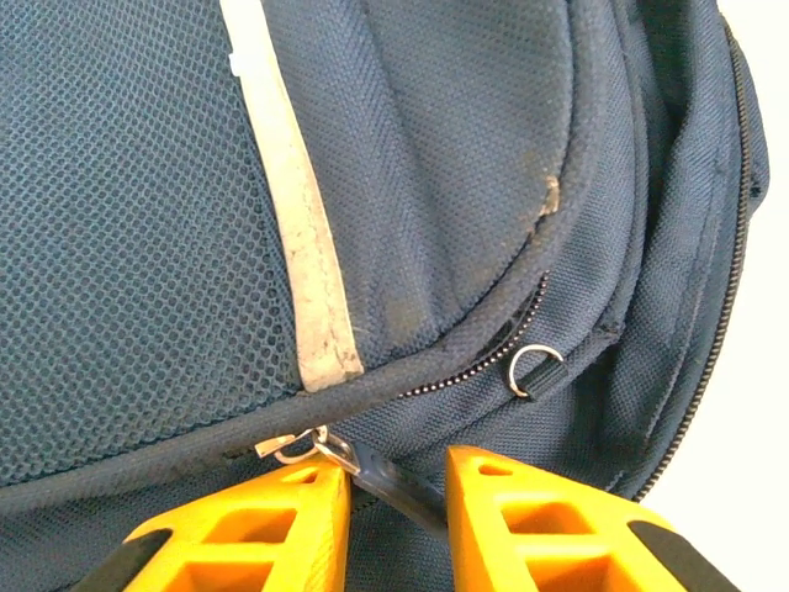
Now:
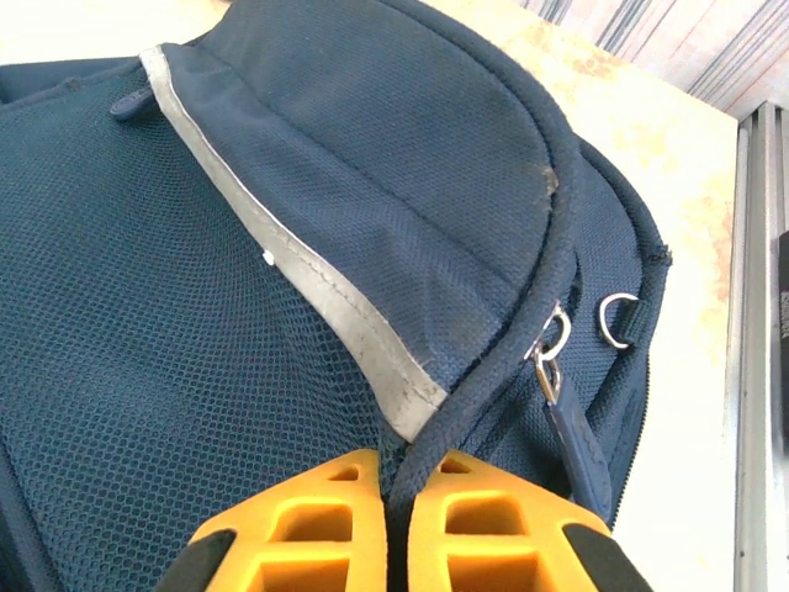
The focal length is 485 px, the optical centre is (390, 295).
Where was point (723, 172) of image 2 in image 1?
out of view
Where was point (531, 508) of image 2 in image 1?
on the gripper
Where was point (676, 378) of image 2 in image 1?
out of view
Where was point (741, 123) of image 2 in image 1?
out of view
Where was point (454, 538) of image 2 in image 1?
on the gripper
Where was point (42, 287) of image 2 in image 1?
out of view
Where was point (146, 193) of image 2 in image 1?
out of view
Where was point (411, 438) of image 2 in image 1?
on the gripper
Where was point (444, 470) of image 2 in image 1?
on the gripper
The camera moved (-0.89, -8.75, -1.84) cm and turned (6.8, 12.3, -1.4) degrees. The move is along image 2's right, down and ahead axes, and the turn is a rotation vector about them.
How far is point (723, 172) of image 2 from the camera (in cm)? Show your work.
Same point in image 1: out of view, so can't triangulate
Depth by eye: about 42.5 cm
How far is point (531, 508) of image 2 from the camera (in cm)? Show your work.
Same point in image 1: it moves with the camera, so can't triangulate
Depth by eye: about 6.7 cm
